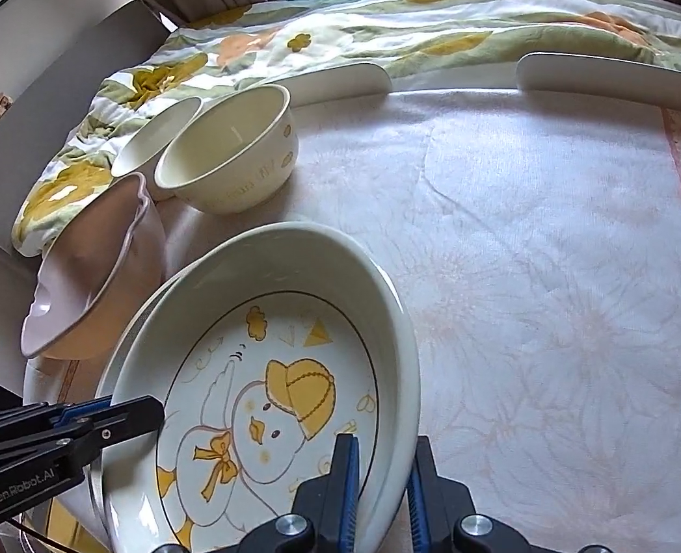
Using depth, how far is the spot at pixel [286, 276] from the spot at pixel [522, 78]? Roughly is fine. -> Just about 23 centimetres.
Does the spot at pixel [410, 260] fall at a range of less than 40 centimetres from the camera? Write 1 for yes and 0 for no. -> 1
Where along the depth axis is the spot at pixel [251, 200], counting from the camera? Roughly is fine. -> Its depth is about 27 centimetres.
